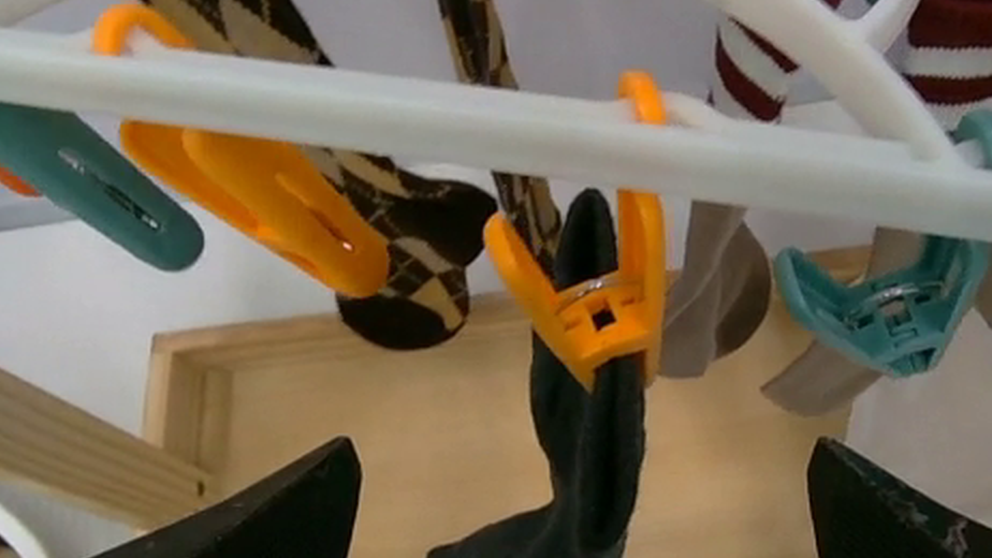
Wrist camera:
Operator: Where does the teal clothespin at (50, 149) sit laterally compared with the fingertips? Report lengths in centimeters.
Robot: 9.8 cm to the left
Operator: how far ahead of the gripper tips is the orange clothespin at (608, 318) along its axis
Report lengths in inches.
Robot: 0.7 in
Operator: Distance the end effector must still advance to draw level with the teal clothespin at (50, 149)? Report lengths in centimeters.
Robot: 4.5 cm
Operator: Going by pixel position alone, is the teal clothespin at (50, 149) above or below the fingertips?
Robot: above
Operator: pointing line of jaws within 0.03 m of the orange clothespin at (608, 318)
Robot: yes
